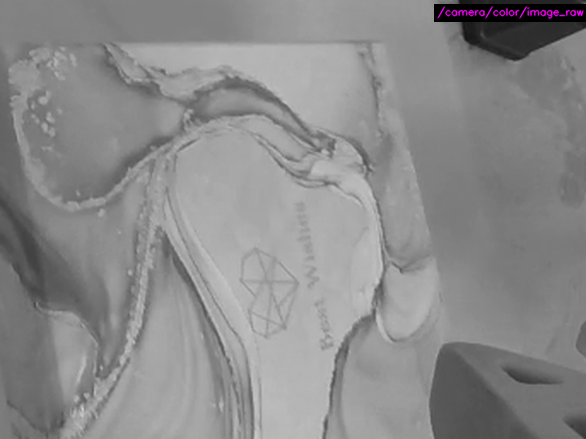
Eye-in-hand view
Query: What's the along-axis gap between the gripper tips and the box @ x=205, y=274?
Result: 7.2 cm forward.
